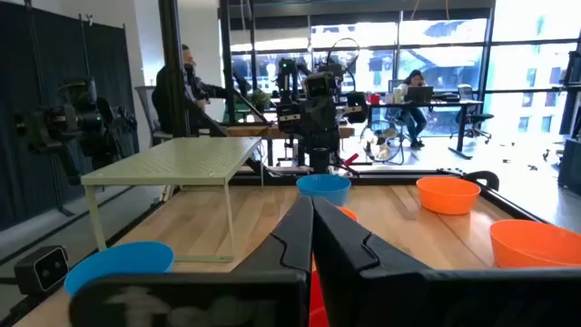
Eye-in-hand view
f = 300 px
Operator: The small round blue plastic bowl at 138,257 must be brought in line with the gripper. Does it move left or right in the image?
A: right B: left
Robot: A: right
Operator: which way does the small round blue plastic bowl at 138,257 move in the image to get to the perforated plate at 201,160, up or down?
A: up B: down
Robot: A: up
Operator: If the gripper were moved 76 centimeters forward, would its fingertips pass beyond the perforated plate at 201,160?
A: No B: Yes
Robot: B: Yes
Operator: Is the end effector offset to the right relative to the perforated plate at 201,160?
A: Yes B: No
Robot: A: Yes
Operator: Would the gripper's fingertips be short of the small round blue plastic bowl at 138,257 after a 20 centimeters push forward?
A: Yes B: No
Robot: A: Yes
